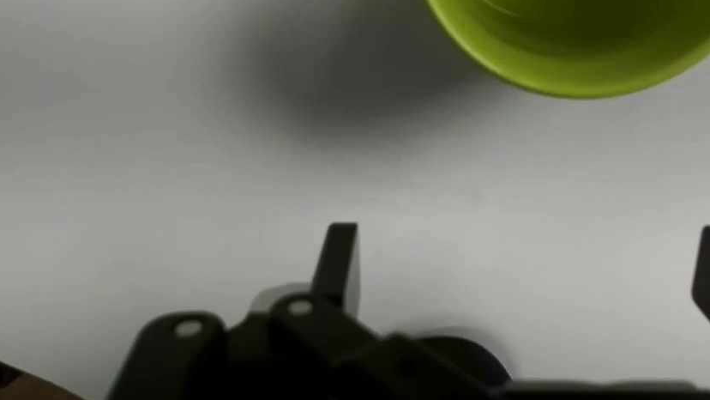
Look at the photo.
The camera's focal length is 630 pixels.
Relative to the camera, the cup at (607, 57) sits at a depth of 0.169m.
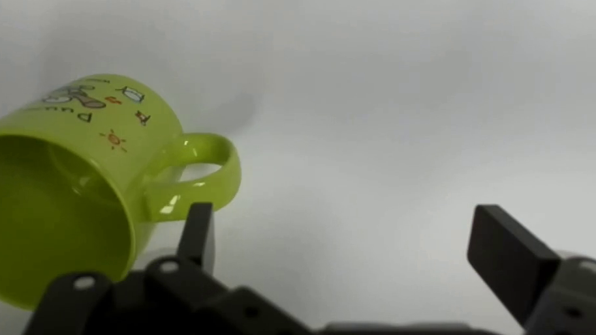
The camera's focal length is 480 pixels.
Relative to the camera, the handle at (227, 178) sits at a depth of 0.207m.
